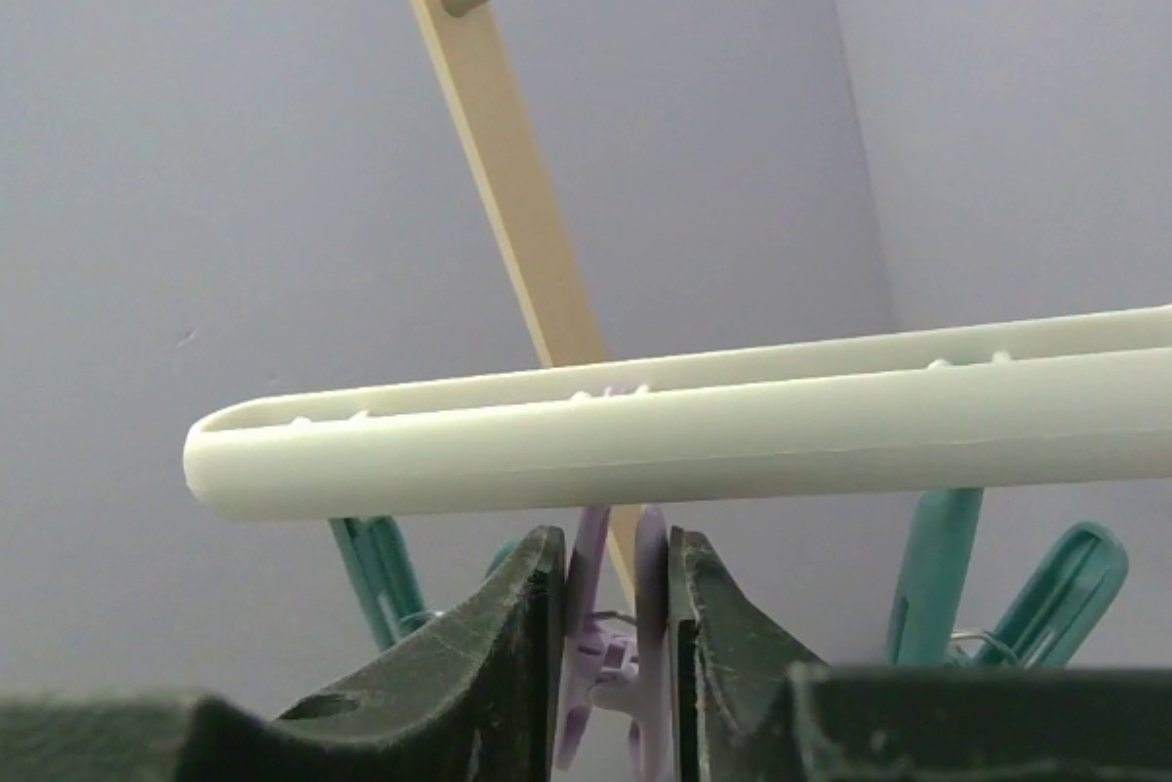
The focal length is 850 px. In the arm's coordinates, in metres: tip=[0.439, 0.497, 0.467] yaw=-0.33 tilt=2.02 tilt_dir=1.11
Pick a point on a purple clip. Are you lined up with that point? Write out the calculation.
Purple clip: at (604, 689)
Where the gripper would land if lowered straight down: (623, 548)
Gap right in the picture ≈ -0.008 m
Gap up in the picture ≈ -0.013 m
Picture right, in the arm's axes = (cos(yaw), sin(yaw)) = (cos(-0.33), sin(-0.33)) = (0.946, -0.324)
Picture up, in the arm's axes = (-sin(yaw), cos(yaw)) = (0.324, 0.946)
Move = gap right * picture right + gap up * picture up = -0.008 * (0.946, -0.324) + (-0.013) * (0.324, 0.946) = (-0.012, -0.010) m
Goal = tip + move = (0.439, 0.497) + (-0.012, -0.010) = (0.427, 0.487) m
Distance to move = sqrt((-0.012)^2 + (-0.010)^2) = 0.016 m
Lined up (within 0.02 m)? 0.016 < 0.02, so yes
